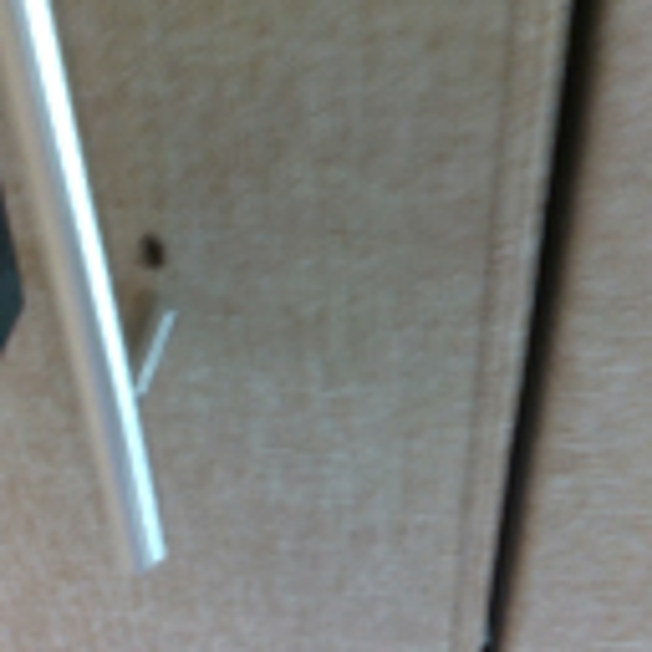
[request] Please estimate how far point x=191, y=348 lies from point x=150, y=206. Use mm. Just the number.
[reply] 33
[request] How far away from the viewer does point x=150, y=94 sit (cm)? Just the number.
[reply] 14.8
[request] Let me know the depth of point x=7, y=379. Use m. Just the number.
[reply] 0.184
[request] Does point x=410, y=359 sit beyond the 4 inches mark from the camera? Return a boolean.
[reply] True
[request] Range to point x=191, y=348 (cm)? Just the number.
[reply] 17.7
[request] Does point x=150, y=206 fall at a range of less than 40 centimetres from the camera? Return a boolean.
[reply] True
